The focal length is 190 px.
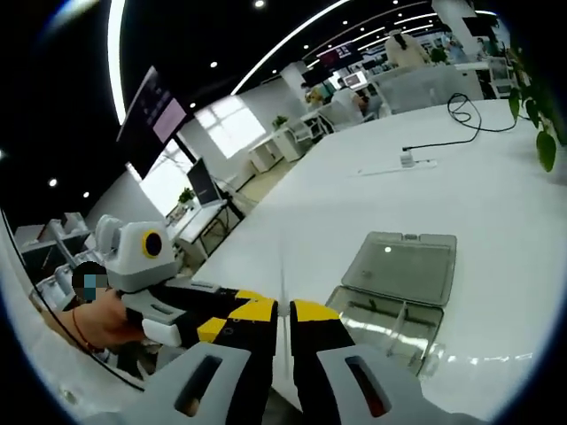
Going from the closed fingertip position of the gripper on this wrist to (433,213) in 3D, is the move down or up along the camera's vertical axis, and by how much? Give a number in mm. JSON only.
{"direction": "up", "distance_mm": 66}

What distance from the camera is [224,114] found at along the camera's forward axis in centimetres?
473.8

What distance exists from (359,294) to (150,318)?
253 millimetres

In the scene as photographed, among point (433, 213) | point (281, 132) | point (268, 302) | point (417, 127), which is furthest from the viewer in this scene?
point (281, 132)

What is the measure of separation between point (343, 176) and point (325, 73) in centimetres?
341.3

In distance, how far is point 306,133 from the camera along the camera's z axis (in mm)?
3419

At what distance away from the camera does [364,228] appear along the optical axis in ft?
1.23

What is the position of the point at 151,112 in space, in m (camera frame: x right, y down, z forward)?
(-0.636, -0.502, 0.627)

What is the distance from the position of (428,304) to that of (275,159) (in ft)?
16.97

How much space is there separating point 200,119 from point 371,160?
5329 millimetres

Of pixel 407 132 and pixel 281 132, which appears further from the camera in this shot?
pixel 281 132

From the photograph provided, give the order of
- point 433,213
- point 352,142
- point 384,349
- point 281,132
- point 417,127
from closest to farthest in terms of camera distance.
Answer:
point 384,349 < point 433,213 < point 417,127 < point 352,142 < point 281,132

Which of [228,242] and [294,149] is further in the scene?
[294,149]

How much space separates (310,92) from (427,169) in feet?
12.61

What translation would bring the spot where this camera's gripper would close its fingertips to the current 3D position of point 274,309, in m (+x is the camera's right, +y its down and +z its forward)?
(-0.010, -0.008, -0.026)

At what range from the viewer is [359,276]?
0.26 metres

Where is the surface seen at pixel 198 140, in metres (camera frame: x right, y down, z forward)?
(-2.363, -2.081, 4.444)

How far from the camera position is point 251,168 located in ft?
17.20

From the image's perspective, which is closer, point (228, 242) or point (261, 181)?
point (228, 242)

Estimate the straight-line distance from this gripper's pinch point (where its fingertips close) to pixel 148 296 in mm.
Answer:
127

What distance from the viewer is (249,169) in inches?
205.54

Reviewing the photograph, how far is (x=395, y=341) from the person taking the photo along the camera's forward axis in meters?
0.17

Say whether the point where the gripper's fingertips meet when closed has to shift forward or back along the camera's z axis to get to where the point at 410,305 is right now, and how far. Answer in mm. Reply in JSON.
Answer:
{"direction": "forward", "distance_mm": 46}

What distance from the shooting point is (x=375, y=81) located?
1146 mm

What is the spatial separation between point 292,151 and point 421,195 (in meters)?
3.76

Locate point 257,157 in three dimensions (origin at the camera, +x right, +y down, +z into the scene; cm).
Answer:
(-71.6, -156.9, 476.5)

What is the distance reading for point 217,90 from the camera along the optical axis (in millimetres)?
4271
